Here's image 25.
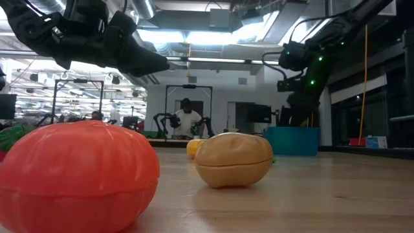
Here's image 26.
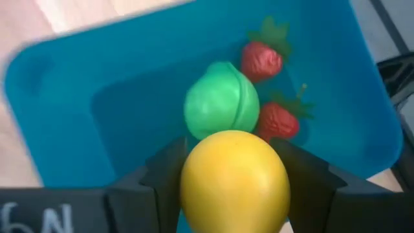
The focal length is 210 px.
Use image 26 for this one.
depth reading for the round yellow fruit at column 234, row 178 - 7.2 cm
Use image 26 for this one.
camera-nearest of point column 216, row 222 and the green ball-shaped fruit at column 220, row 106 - point column 216, row 222
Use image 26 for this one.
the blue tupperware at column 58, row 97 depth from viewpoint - 12.2 cm
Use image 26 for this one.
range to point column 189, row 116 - 13.3 cm
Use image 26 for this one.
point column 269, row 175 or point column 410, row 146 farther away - point column 410, row 146
